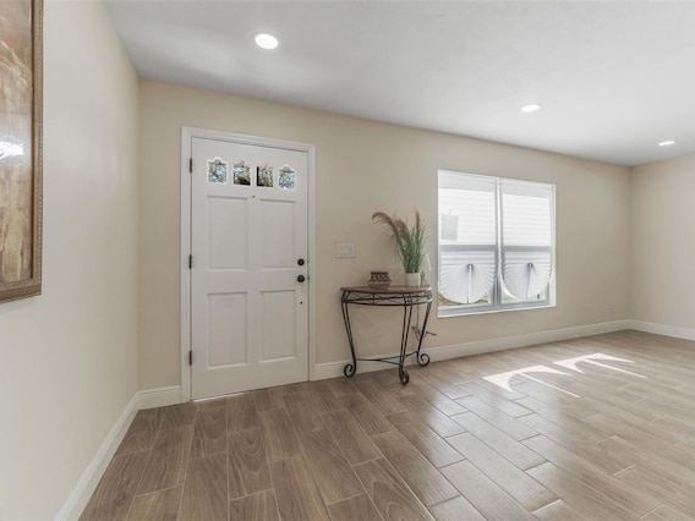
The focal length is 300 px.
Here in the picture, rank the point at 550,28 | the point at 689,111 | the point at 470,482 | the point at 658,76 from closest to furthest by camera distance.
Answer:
1. the point at 470,482
2. the point at 550,28
3. the point at 658,76
4. the point at 689,111

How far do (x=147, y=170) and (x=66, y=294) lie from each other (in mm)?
1364

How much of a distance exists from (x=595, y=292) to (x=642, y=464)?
3.38 m

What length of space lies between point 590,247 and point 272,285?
14.6ft

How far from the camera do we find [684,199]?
12.9ft

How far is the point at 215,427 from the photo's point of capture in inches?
80.8

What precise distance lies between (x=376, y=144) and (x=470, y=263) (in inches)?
68.9

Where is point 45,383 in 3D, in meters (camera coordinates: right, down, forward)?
(-1.11, 0.46, 1.17)

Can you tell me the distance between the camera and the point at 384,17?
1.73 meters

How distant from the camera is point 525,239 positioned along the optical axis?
3.81 metres

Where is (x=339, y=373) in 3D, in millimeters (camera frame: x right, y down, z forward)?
(-64, 1071, 2845)

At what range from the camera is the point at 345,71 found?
223 cm

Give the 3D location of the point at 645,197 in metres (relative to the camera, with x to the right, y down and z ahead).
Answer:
(4.52, -0.95, 4.34)

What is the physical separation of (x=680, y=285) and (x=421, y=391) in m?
4.35

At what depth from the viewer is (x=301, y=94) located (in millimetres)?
2560

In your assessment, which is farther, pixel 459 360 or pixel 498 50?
pixel 459 360

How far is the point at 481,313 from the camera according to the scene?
348 cm

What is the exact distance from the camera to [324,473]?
5.18 feet

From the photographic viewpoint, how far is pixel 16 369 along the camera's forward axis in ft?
3.31

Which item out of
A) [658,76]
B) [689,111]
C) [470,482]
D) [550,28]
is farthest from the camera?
[689,111]

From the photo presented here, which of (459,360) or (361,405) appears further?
(459,360)

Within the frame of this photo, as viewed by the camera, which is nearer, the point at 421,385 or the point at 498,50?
the point at 498,50

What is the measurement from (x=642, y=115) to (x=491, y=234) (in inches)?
69.3
